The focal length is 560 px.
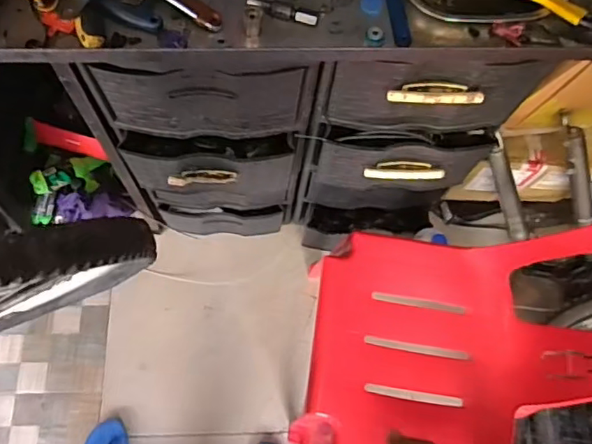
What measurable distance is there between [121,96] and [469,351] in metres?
0.73

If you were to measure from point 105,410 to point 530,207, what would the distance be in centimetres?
122.1

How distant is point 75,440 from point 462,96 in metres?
1.13

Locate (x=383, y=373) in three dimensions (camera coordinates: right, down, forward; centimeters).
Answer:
(15.2, 25.7, 102.6)

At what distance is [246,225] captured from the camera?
1.38 metres

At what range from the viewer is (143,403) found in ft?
4.51

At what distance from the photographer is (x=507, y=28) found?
726 millimetres

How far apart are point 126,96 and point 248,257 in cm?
69.1

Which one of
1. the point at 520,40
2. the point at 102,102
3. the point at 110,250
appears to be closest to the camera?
the point at 110,250

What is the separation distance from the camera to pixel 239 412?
1.39m

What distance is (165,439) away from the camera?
1.37 m

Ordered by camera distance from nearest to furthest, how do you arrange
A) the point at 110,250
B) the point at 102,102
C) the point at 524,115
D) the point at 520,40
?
the point at 110,250
the point at 520,40
the point at 102,102
the point at 524,115

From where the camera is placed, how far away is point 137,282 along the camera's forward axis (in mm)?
1408

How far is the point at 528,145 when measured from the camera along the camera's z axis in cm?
114.2

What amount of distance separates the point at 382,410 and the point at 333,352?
123mm

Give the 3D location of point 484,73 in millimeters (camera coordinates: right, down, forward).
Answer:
(272, -217, 792)

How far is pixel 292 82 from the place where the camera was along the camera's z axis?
0.78m

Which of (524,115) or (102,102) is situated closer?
(102,102)

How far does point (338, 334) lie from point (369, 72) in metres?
0.48

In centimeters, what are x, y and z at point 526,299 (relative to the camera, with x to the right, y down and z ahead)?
(60.5, 19.3, 153.2)

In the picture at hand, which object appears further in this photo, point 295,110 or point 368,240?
point 368,240

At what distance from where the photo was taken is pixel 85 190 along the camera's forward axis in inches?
49.40

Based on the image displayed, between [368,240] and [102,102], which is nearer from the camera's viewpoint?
[102,102]
